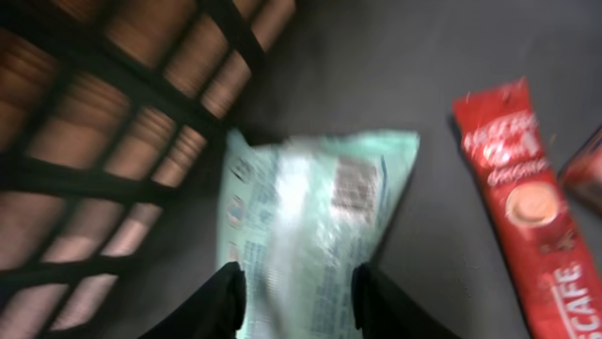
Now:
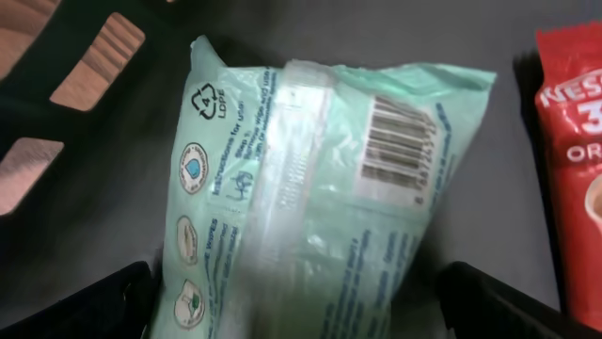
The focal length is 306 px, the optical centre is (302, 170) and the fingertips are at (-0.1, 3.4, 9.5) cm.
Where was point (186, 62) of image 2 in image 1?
[224, 144]
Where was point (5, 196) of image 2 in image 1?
[129, 243]
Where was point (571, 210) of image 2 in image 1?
[498, 219]
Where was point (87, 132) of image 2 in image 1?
[171, 198]
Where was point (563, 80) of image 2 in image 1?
[475, 131]
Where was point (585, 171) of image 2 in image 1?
[500, 190]
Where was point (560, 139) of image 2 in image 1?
[481, 170]
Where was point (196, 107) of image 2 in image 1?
[233, 173]
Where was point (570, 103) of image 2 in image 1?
[482, 145]
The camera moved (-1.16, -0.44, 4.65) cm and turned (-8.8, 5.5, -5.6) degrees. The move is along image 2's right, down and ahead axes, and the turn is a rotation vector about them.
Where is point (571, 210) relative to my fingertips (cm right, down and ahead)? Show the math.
Match in image 1: (498, 219)
Lens distortion: small
With the camera's turn undone = (498, 219) rotated by (8.8, -5.5, 5.6) degrees = (453, 186)
Disparity in x = 453 - 571 = -118 px
Pixels from centre = 453 - 302 = 151 px
Depth = (focal length * move right - pixels from centre * move ahead) / disparity = (306 * (-1.16) - 151 * 4.65) / (-118) = (-354.96 - 702.15) / (-118) = -1057.11 / (-118) = 9.0 cm
Right of the camera = (x - centre x) * depth / focal length = (571 - 302) * 9.0 / 306 = 7.9 cm
Down from the camera = (y - centre y) * depth / focal length = (210 - 170) * 9.0 / 306 = 1.2 cm
From the fingertips = (right, down, depth) - fingertips = (7.9, 1.2, 9.0) - (-0.1, 3.4, 9.5) = (8.0, -2.2, -0.5) cm
Between the fingers? no
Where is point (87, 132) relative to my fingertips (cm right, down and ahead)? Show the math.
Match in image 1: (171, 198)
Lens distortion: small
With the camera's turn undone = (171, 198) rotated by (8.8, -5.5, 5.6) degrees = (135, 136)
Disparity in x = 135 - 87 = 48 px
Pixels from centre = 135 - 302 = -167 px
Depth = (focal length * move right - pixels from centre * move ahead) / disparity = (306 * (-1.16) - (-167) * 4.65) / 48 = (-354.96 - (-776.55)) / 48 = 421.59 / 48 = 8.8 cm
Right of the camera = (x - centre x) * depth / focal length = (87 - 302) * 8.8 / 306 = -6.2 cm
Down from the camera = (y - centre y) * depth / focal length = (132 - 170) * 8.8 / 306 = -1.1 cm
From the fingertips = (right, down, depth) - fingertips = (-6.2, -1.1, 8.8) - (-0.1, 3.4, 9.5) = (-6.1, -4.5, -0.7) cm
Between the fingers? no
